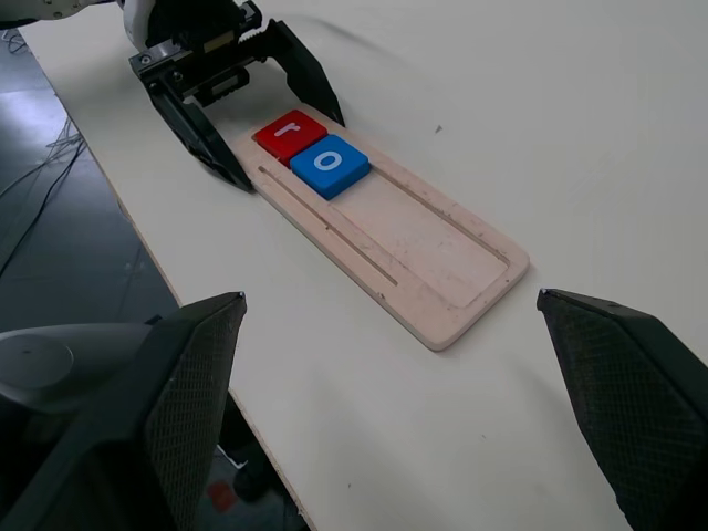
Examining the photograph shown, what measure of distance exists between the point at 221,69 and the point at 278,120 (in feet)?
0.154

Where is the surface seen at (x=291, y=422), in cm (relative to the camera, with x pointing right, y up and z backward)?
(-2.2, -6.1, -16.9)

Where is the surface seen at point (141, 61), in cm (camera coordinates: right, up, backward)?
(-11.3, 11.1, -23.4)

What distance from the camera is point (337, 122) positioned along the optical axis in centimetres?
26.2

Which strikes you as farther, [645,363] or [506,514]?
[506,514]

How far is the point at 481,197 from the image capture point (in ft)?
0.713

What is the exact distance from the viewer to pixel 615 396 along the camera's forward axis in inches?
2.93

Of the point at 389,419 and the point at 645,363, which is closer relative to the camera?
the point at 645,363

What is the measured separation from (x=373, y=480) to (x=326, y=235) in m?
0.110

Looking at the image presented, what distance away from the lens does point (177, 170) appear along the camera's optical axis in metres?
0.261

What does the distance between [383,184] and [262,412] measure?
128 mm

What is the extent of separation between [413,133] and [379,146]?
21 millimetres

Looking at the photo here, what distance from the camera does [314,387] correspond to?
0.577 feet

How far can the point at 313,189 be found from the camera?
233 millimetres

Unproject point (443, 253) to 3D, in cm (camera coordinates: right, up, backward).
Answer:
(4.3, 0.5, -19.8)

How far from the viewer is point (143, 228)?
23.9 cm

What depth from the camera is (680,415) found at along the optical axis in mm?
60

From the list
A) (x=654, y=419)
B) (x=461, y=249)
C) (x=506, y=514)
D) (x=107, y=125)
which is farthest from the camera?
(x=107, y=125)

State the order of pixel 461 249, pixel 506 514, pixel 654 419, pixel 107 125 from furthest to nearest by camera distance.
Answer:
pixel 107 125
pixel 461 249
pixel 506 514
pixel 654 419

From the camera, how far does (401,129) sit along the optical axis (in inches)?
9.85

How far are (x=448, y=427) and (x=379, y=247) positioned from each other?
85mm

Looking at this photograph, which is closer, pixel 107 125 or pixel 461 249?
pixel 461 249

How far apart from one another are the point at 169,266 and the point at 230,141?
0.091m
